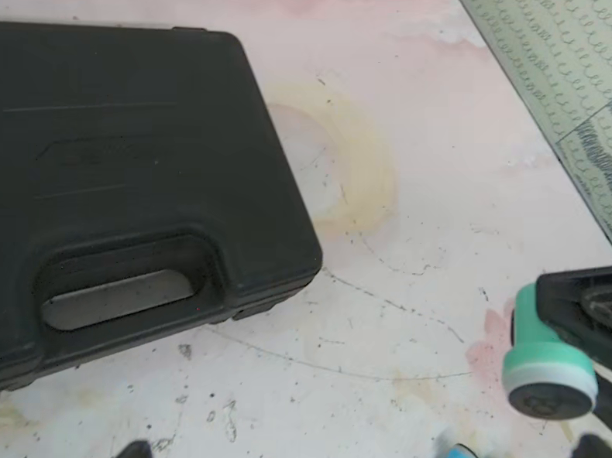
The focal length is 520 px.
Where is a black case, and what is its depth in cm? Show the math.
Position in the image: (36, 162)
Edge pixels: (56, 25), (79, 363)
Size in pixels = √((79 − 56)² + (363 − 25)²) = 339 px
Actual size ≈ 18.3 cm
Distance from the camera = focal length × actual size ÷ size in pixels = 520 × 18.3 ÷ 339 = 28.1 cm
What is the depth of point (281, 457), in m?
0.33
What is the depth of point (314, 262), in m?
0.33
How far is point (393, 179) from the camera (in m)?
0.50
